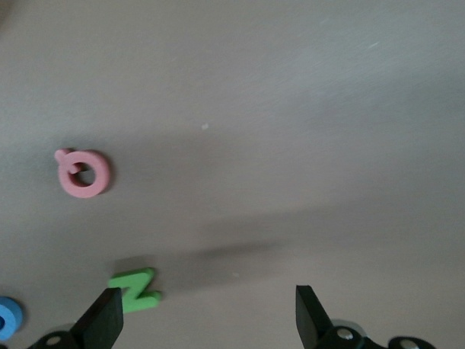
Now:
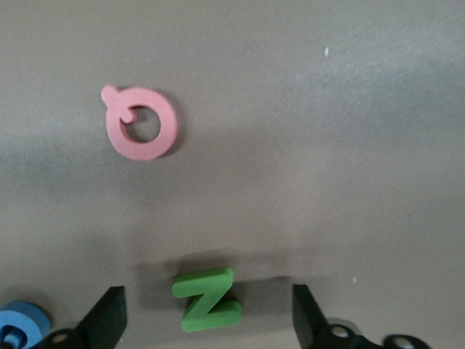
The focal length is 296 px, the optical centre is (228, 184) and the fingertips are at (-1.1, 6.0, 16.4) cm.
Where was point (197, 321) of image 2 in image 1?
[128, 305]
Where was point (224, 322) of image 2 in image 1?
[147, 305]
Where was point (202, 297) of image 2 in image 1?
[130, 288]
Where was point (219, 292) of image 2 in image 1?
[142, 284]
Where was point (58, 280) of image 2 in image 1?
[28, 280]
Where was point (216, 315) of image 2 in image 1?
[141, 300]
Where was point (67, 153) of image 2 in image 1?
[32, 193]
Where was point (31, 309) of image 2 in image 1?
[7, 301]
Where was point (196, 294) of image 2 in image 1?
[126, 286]
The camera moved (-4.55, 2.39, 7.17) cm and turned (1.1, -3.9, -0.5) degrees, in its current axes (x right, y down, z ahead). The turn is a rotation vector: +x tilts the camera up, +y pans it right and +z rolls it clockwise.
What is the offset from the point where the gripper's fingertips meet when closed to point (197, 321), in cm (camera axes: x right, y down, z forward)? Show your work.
Same point in image 1: (128, 305)
Lens distortion: small
With the camera's turn undone = (128, 305) rotated by (-1.1, 3.9, 0.5) degrees = (148, 308)
Parallax in x = 148 - 197 = -49 px
Pixels from centre = 148 - 228 = -80 px
Depth = (focal length × move right - pixels from centre × move ahead) / parallax = (296 × (-4.55) - (-80) × 7.17) / (-49) = (-1346.8 - (-573.6)) / (-49) = -773.2 / (-49) = 15.8 cm
Right of the camera = (x - centre x) × depth / focal length = (197 - 228) × 15.8 / 296 = -1.7 cm
Down from the camera = (y - centre y) × depth / focal length = (321 - 184) × 15.8 / 296 = 7.3 cm
Offset = (right, down, depth) - fingertips = (-1.7, 7.3, 15.8) - (-1.1, 6.0, 16.4) = (-0.6, 1.3, -0.6) cm
Between the fingers? maybe
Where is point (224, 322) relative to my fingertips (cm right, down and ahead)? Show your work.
Same point in image 1: (147, 305)
Lens distortion: small
With the camera's turn undone = (147, 305) rotated by (-1.1, 3.9, 0.5) degrees = (167, 309)
Parallax in x = 167 - 224 = -57 px
Pixels from centre = 167 - 228 = -61 px
Depth = (focal length × move right - pixels from centre × move ahead) / parallax = (296 × (-4.55) - (-61) × 7.17) / (-57) = (-1346.8 - (-437.37)) / (-57) = -909.43 / (-57) = 16.0 cm
Right of the camera = (x - centre x) × depth / focal length = (224 - 228) × 16.0 / 296 = -0.2 cm
Down from the camera = (y - centre y) × depth / focal length = (322 - 184) × 16.0 / 296 = 7.5 cm
Offset = (right, down, depth) - fingertips = (-0.2, 7.5, 16.0) - (-1.1, 6.0, 16.4) = (0.9, 1.5, -0.4) cm
Between the fingers? maybe
